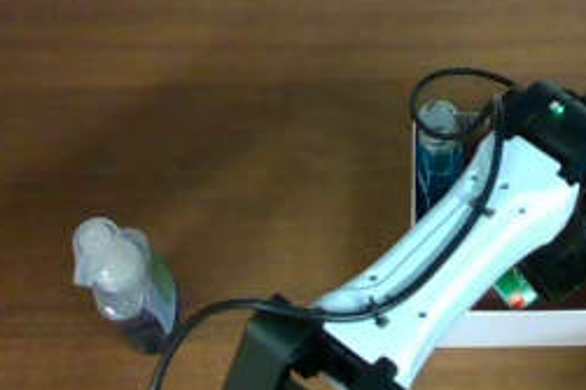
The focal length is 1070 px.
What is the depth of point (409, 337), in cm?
54.4
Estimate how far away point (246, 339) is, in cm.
54.1
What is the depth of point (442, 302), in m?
0.561
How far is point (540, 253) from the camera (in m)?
0.783
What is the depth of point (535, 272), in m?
0.806
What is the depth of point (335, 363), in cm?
56.1
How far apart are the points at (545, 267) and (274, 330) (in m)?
0.318
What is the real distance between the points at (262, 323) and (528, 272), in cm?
31.7
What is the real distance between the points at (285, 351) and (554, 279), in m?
0.318
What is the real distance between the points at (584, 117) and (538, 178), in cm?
5.7
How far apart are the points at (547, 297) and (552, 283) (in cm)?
2.1
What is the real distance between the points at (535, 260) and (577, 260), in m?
0.033
